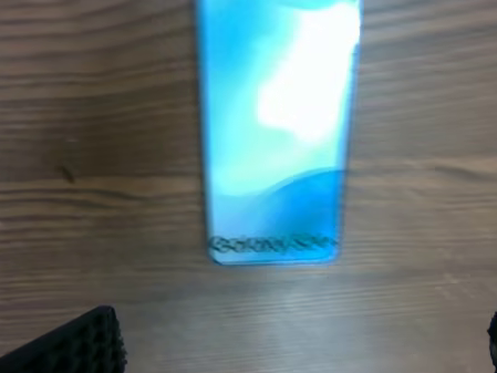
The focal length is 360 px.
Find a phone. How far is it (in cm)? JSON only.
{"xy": [277, 44], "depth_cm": 17.5}
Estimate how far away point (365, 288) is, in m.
0.24
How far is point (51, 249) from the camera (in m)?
0.20
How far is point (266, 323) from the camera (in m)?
0.23
